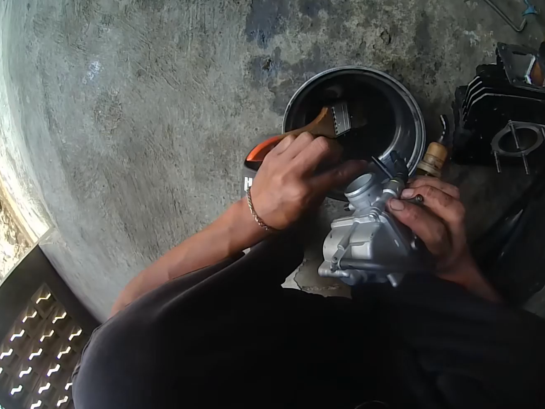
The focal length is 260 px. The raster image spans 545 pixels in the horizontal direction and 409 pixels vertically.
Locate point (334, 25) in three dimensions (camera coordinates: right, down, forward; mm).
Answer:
(82, -261, 297)

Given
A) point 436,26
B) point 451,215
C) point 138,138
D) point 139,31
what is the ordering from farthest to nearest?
point 138,138 > point 139,31 > point 436,26 > point 451,215

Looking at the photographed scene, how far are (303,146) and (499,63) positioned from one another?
10.30 inches

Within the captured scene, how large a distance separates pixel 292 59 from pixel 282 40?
3.5 centimetres

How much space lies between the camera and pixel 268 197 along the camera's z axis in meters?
0.261

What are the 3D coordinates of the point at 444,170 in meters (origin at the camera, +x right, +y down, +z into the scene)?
(0.292, -0.059, 0.363)

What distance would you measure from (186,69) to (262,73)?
14.2 cm

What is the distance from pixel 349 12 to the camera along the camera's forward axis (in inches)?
10.95

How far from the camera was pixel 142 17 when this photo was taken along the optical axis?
34.3cm

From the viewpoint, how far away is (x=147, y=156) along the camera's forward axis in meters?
0.505

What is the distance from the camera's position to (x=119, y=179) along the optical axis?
1.849 feet

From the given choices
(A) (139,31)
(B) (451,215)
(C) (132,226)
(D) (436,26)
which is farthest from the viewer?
(C) (132,226)

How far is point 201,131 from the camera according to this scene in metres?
0.446

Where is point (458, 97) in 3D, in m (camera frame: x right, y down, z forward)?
(0.239, -0.142, 0.246)

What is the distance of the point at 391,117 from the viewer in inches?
13.58

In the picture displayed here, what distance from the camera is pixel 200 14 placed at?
0.327 metres

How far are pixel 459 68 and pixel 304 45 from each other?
0.801ft

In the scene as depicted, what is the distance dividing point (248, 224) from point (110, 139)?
1.502 feet

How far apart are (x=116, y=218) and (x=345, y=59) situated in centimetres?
70.1

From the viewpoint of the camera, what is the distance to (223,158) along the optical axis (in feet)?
1.524

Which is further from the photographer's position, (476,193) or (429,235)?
(476,193)

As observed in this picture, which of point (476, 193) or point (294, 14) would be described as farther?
point (476, 193)

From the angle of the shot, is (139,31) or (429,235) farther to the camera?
(139,31)
